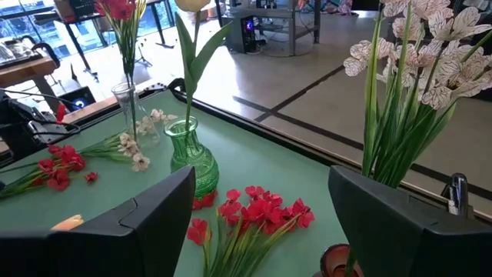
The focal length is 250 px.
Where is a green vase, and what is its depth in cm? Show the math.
Location: (192, 154)
Edge pixels: (172, 121), (206, 194)
Apparent span = √((206 - 172)² + (194 - 121)²) = 81 px
Actual span ≈ 12.3 cm
Distance from the camera = focal length × actual span / apparent span = 250 × 12.3 / 81 = 38.0 cm
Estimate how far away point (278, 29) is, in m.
3.689
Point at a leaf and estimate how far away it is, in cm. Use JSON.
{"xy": [201, 61], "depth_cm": 26.8}
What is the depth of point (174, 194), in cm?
7.8
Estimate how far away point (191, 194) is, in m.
0.099
